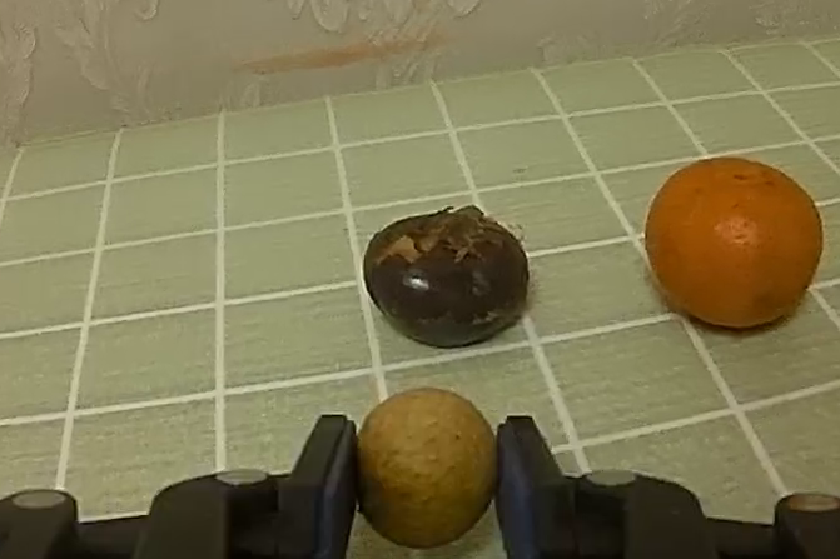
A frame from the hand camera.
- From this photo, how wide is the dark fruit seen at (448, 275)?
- 0.04 metres.
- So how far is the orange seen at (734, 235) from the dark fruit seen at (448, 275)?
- 0.07 metres.
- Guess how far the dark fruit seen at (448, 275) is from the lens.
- 0.22 metres.
